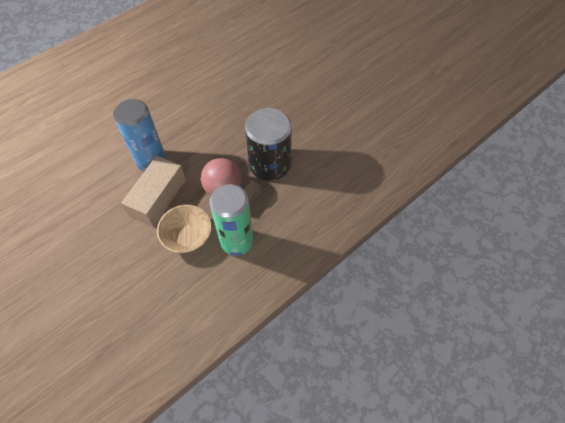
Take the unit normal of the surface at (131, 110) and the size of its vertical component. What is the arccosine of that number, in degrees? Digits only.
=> 0
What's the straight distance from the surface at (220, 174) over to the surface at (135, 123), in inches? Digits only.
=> 6
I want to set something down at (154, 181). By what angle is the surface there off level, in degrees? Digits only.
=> 0
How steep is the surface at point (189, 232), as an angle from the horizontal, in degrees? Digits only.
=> 0
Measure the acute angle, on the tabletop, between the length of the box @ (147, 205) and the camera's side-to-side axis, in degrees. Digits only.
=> 65
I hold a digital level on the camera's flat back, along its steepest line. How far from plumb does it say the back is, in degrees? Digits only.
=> 61
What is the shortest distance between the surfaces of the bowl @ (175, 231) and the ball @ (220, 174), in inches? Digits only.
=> 1
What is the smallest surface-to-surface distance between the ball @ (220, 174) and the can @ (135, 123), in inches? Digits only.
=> 3
